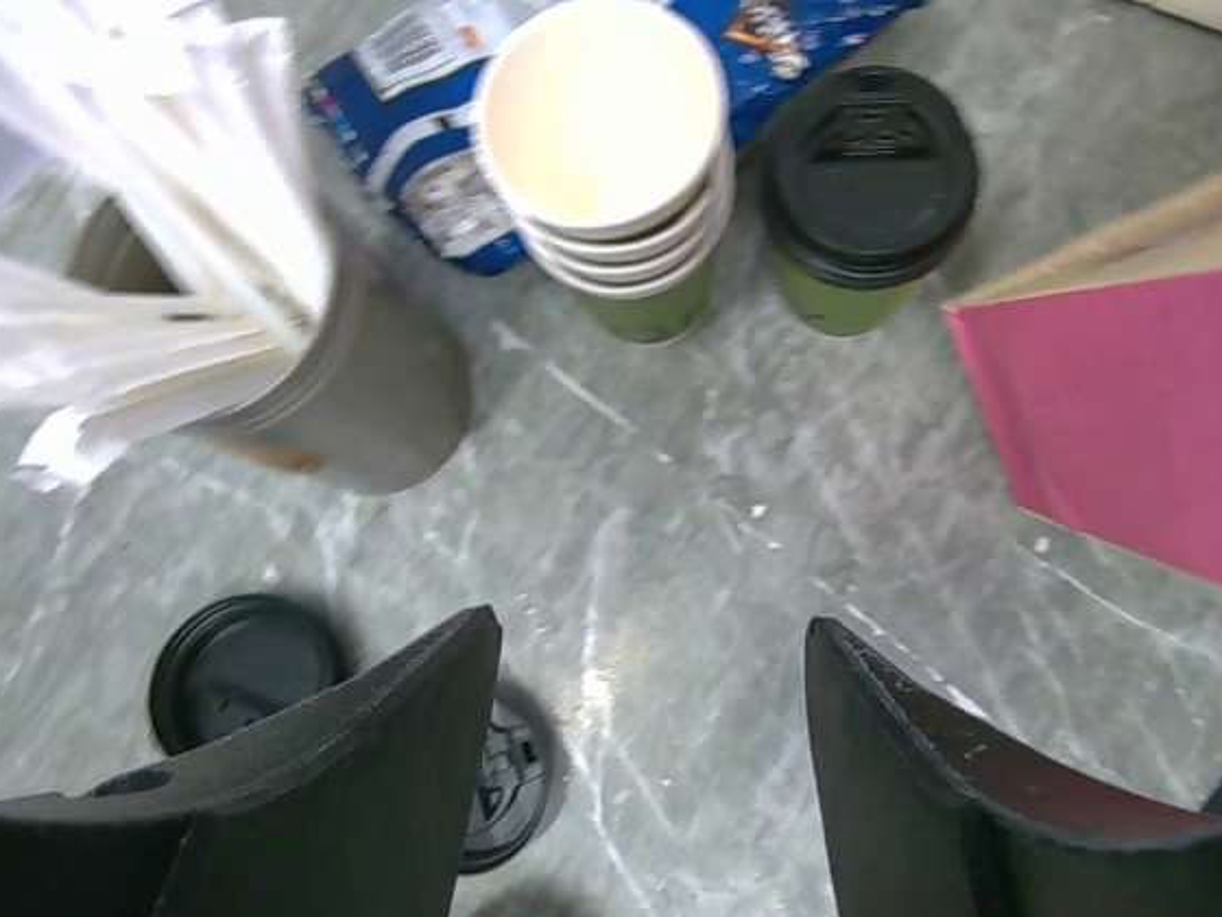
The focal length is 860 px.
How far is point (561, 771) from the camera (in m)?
0.427
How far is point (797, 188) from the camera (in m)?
0.332
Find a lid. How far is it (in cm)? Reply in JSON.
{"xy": [871, 180], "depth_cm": 33.2}
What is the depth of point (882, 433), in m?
0.438
